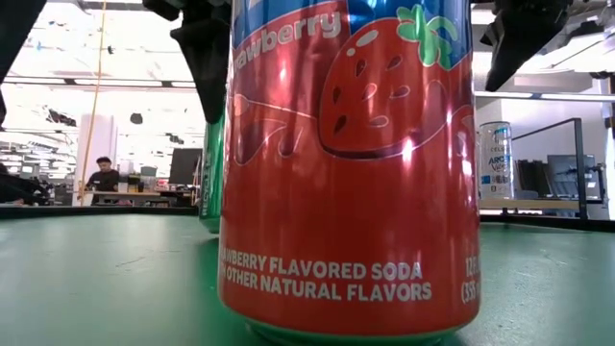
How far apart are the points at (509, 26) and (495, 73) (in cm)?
4.6
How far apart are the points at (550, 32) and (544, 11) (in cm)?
2.2
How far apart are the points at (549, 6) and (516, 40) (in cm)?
3.8
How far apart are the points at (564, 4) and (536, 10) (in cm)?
2.2
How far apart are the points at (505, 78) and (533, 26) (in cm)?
5.3
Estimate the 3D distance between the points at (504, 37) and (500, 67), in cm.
3.0
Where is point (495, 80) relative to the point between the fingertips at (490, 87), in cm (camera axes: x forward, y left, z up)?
-0.9, 0.0, 0.6
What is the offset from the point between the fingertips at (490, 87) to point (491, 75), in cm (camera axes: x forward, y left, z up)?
-0.9, 0.4, 1.1
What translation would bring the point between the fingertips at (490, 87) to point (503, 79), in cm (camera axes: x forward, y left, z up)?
-1.2, -0.6, 0.6
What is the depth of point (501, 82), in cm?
33.7
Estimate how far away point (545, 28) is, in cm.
30.8
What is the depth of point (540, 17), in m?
0.297
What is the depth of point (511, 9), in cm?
30.4
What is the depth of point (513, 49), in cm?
32.5
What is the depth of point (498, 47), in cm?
34.9
